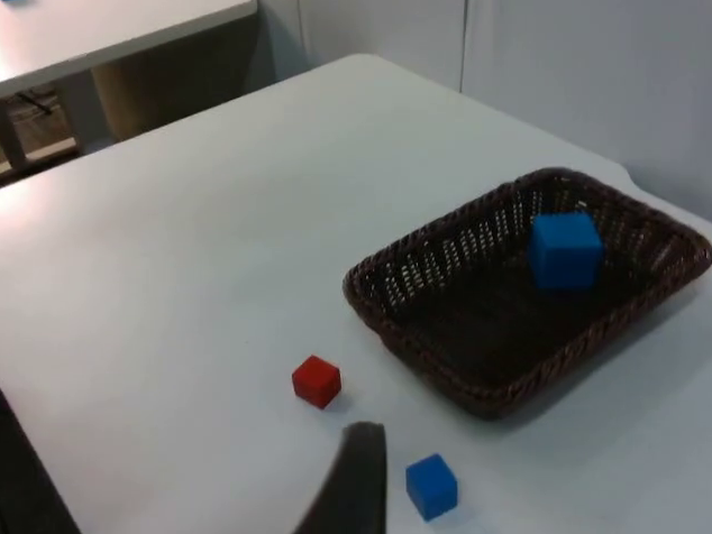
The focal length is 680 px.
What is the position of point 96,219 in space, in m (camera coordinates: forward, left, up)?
(0.782, 0.294, 0.054)

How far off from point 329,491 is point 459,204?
2.323 ft

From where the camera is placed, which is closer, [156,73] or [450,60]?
[450,60]

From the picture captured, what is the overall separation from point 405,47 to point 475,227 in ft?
1.568

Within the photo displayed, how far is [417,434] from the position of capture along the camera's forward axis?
0.543 metres

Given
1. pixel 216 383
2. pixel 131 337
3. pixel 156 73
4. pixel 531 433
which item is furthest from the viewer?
pixel 156 73

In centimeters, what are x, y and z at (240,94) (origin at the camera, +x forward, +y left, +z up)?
(151.7, 25.2, 37.8)

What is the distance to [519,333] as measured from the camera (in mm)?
605

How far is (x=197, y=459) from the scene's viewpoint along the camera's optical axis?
53.3 cm

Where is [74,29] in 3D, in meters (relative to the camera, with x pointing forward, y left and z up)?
(1.159, 0.468, 0.395)

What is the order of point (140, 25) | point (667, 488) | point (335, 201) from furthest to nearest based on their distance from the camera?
point (140, 25), point (335, 201), point (667, 488)

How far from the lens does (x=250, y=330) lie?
25.16 inches

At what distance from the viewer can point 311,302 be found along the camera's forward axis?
665 millimetres

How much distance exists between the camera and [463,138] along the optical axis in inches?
35.03

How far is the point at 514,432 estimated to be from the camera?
542 millimetres

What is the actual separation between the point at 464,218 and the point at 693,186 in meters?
0.300

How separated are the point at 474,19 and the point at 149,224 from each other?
489 millimetres

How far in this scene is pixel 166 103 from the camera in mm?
1604

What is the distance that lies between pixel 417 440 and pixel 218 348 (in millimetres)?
203

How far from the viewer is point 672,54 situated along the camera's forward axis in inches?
28.16

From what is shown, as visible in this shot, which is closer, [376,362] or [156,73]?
[376,362]

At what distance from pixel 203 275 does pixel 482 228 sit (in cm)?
28.4
